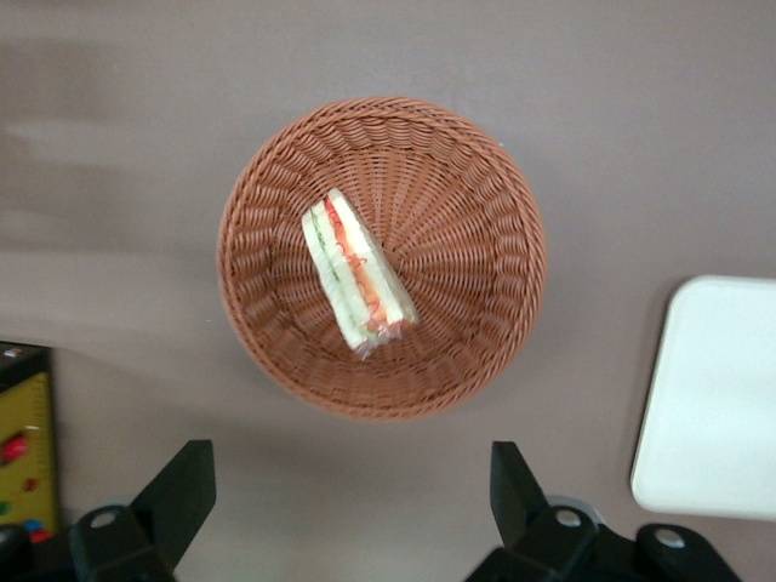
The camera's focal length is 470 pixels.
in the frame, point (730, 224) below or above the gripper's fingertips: above
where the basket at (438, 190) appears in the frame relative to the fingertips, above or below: above
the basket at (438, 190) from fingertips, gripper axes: 2 inches to the right / 4 inches up / 12 inches forward
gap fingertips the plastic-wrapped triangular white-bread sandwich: 8 inches
